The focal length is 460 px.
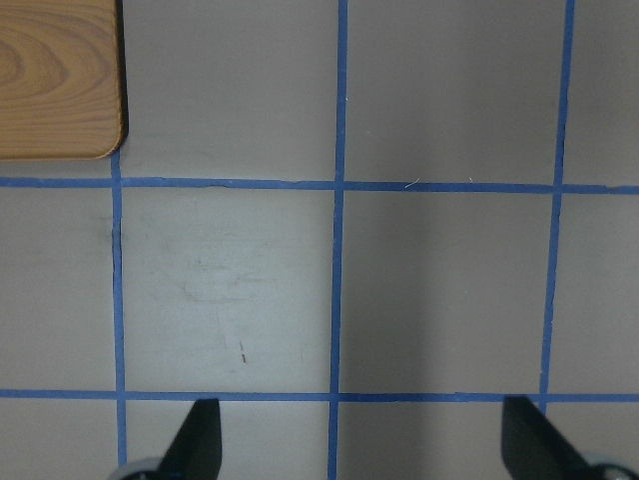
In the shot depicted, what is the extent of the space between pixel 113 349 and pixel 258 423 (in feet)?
0.599

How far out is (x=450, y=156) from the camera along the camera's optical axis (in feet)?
1.649

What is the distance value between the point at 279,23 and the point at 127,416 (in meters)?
0.464

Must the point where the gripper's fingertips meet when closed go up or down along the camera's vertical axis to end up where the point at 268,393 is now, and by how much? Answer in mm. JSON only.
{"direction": "down", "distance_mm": 116}

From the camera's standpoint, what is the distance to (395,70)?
1.618 ft

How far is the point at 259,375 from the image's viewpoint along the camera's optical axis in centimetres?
52.1

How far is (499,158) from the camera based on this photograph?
0.504 metres

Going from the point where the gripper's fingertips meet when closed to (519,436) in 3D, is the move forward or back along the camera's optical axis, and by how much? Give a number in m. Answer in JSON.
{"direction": "back", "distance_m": 0.029}

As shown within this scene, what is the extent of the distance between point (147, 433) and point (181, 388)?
67mm

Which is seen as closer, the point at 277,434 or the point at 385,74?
the point at 385,74

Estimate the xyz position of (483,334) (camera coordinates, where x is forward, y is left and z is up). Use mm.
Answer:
(522, -181, -108)

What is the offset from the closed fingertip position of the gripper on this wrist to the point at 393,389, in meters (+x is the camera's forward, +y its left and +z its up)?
(0.366, -0.068, -0.113)

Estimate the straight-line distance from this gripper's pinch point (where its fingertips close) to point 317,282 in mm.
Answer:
353

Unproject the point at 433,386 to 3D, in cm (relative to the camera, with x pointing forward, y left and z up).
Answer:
(52.7, -12.5, -16.8)

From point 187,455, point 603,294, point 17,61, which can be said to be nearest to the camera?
point 187,455

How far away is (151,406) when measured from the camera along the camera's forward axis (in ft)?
1.714

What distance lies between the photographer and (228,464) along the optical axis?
1.740ft

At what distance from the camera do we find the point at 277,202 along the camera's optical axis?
50.4cm

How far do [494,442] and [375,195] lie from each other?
0.318 metres

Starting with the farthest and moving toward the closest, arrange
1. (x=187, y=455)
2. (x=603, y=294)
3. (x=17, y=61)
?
1. (x=603, y=294)
2. (x=17, y=61)
3. (x=187, y=455)

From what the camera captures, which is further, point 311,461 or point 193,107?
point 311,461

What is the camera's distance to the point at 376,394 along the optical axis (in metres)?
0.526

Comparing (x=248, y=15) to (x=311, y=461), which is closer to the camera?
(x=248, y=15)

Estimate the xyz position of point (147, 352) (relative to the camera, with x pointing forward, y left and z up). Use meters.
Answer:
(0.517, 0.198, -0.127)

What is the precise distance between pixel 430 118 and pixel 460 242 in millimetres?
139

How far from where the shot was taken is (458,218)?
50.9 cm

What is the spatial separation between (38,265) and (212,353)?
0.213 meters
